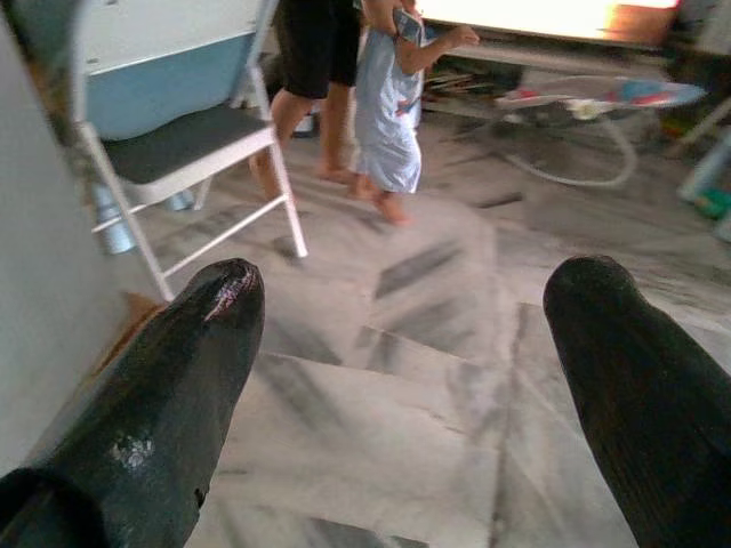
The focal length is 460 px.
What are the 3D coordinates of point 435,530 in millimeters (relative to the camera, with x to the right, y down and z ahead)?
(120, 445, 788)

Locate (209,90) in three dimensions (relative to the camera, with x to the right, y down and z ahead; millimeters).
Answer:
(-335, -385, 991)

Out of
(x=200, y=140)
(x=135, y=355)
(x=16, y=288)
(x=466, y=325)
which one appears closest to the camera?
(x=135, y=355)

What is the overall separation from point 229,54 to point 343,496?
2.896 feet

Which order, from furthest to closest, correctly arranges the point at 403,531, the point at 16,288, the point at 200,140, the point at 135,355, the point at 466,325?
the point at 466,325, the point at 200,140, the point at 403,531, the point at 16,288, the point at 135,355

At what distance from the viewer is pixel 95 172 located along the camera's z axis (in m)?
0.845

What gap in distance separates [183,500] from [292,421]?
2.918 ft

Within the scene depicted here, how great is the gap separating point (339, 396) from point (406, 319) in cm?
27.2

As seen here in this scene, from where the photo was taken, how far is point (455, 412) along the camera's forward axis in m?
0.950

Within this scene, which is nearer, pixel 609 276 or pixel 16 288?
pixel 609 276

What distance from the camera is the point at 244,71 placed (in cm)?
102.7

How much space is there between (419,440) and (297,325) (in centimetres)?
38.5

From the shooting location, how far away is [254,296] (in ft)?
0.303

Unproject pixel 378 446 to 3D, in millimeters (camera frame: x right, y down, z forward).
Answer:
(25, 339, 884)

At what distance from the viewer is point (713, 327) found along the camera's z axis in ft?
3.894

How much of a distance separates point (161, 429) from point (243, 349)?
0.028 meters

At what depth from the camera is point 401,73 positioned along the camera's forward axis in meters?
1.130

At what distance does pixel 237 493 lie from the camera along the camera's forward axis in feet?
2.641

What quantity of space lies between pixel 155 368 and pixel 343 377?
0.955 meters

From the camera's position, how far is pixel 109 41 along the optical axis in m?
0.679

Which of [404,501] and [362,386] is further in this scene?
[362,386]

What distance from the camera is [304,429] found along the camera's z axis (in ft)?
2.945

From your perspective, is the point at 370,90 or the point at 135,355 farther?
the point at 370,90
